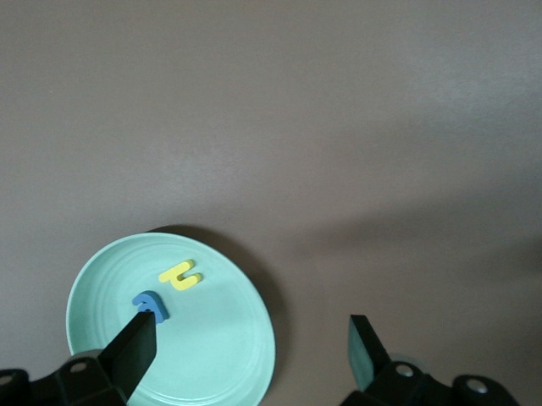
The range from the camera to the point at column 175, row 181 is 12 inches.
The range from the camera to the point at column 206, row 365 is 12 inches.
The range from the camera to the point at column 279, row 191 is 11 inches.
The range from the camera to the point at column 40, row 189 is 13 inches.
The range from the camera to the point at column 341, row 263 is 11 inches.
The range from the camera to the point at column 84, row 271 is 12 inches.
